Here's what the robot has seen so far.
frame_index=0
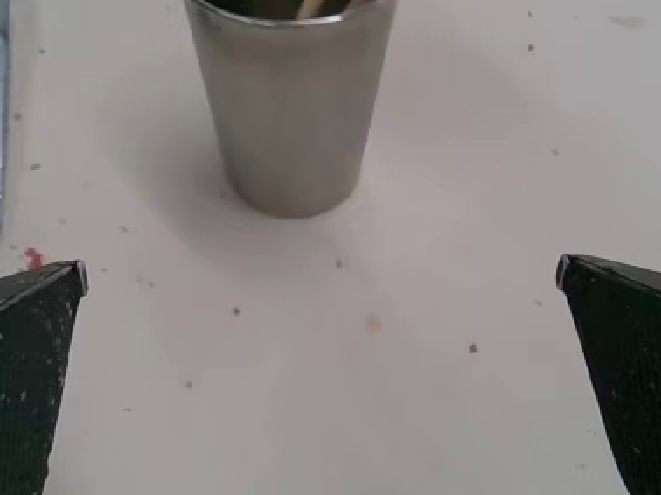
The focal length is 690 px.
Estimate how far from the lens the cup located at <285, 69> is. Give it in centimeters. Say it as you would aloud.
nineteen centimetres
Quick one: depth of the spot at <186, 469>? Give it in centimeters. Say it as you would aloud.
eighteen centimetres
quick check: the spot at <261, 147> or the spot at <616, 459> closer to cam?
the spot at <616, 459>
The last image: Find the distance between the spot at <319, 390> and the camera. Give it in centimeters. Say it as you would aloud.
twenty centimetres
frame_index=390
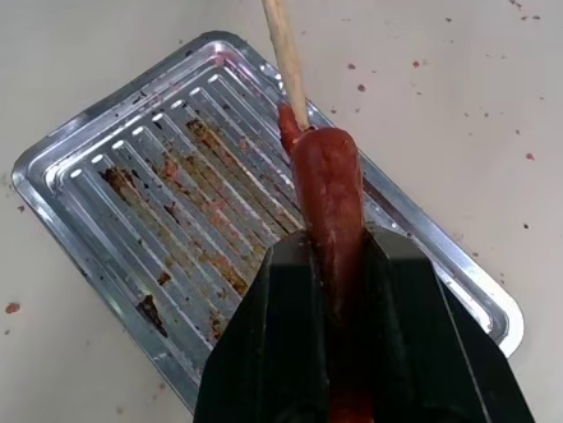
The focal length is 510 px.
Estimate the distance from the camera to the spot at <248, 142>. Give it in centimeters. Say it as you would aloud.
twenty-five centimetres
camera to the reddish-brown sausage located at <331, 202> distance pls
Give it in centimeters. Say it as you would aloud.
nine centimetres
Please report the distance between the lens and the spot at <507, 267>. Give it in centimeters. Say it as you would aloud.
twenty-four centimetres
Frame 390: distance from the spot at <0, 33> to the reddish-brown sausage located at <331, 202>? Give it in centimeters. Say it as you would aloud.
twenty-six centimetres
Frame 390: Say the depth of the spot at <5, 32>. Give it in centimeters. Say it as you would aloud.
twenty-eight centimetres
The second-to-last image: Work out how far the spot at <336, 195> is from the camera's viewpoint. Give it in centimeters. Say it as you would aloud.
twenty-three centimetres
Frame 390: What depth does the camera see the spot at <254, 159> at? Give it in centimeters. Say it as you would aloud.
twenty-five centimetres
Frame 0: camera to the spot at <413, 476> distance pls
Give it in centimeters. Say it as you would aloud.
nineteen centimetres
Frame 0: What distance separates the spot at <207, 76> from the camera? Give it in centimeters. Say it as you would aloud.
twenty-one centimetres
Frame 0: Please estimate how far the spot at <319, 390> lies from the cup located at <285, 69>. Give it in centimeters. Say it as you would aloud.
nine centimetres
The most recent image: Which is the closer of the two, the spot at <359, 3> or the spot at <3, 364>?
the spot at <3, 364>
